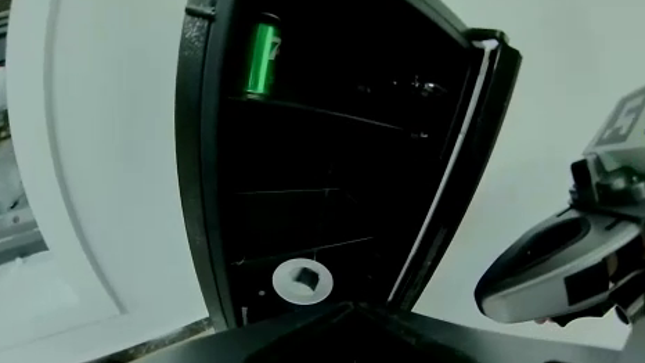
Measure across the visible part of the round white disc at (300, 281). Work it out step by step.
Actual span ≈ 14.6 cm
Opposite edges: (273, 281), (332, 281)
Span in pixels = 332 − 273 = 59 px
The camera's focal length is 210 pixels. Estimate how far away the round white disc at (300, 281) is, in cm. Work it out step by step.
Depth = focal length × actual span / span in pixels = 210 × 14.6 / 59 = 52.0 cm
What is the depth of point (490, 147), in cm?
28.4
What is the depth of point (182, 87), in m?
0.115
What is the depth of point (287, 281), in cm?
46.8
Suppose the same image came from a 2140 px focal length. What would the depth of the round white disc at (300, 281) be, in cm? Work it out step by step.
Depth = focal length × actual span / span in pixels = 2140 × 14.6 / 59 = 529.6 cm
